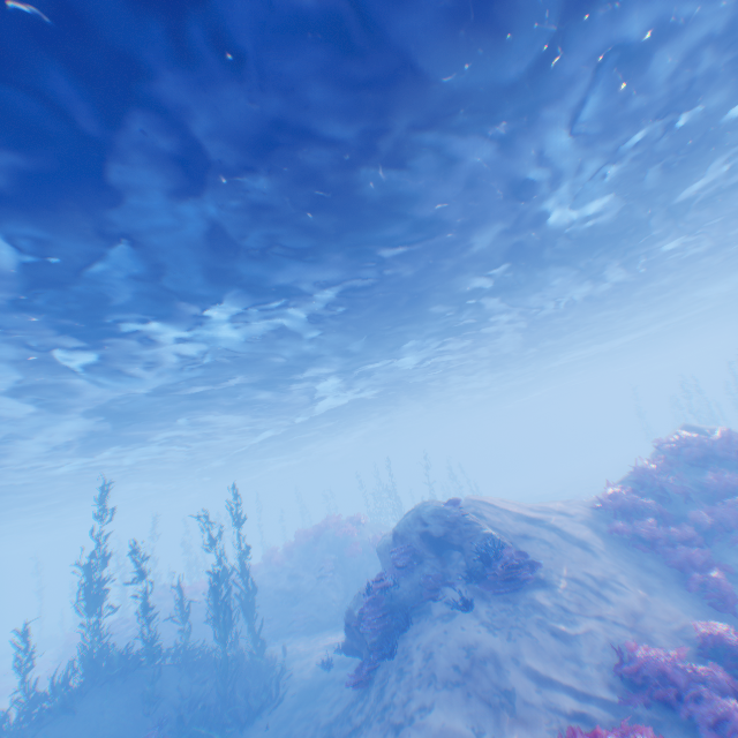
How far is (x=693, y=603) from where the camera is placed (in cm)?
909

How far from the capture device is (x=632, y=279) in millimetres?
21188

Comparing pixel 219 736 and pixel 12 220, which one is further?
pixel 219 736

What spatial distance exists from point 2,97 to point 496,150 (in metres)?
9.56

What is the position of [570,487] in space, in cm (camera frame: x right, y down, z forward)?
(2173, 1276, 3984)

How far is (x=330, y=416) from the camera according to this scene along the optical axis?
112ft

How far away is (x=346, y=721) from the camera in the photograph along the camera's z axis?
884 cm

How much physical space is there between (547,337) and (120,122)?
2841 centimetres

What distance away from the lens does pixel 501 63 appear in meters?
7.20

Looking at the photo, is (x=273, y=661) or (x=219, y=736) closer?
(x=219, y=736)

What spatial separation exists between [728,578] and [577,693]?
5921 mm

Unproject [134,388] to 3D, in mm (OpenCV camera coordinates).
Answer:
(-10513, 852, 16531)

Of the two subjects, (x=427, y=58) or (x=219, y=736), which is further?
(x=219, y=736)

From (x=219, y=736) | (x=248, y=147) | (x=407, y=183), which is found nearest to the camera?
(x=248, y=147)

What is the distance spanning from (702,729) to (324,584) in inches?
669

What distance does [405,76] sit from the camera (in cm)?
692

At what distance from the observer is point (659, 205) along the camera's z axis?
1407cm

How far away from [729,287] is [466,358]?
22199 millimetres

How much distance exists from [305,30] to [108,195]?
16.3ft

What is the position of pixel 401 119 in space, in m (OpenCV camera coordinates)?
(0.69, -5.23, 7.73)

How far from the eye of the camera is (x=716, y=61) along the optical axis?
336 inches

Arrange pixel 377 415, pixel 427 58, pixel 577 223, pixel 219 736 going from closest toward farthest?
pixel 427 58 < pixel 219 736 < pixel 577 223 < pixel 377 415

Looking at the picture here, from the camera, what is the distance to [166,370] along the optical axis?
15789mm
